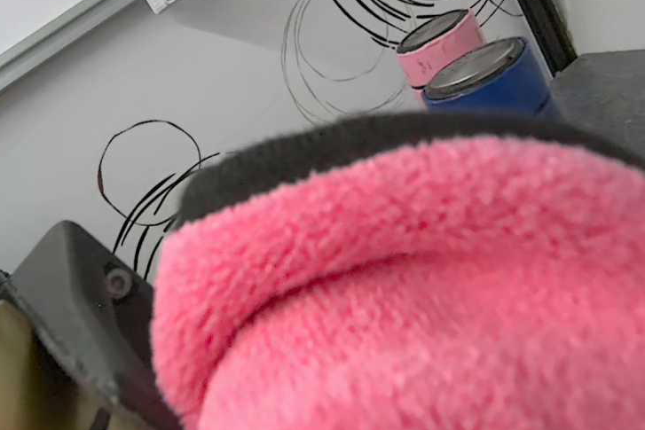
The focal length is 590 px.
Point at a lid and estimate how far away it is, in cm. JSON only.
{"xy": [488, 58], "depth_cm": 32.9}
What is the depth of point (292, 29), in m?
0.753
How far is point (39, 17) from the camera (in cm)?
65.2
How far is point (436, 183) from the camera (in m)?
0.063
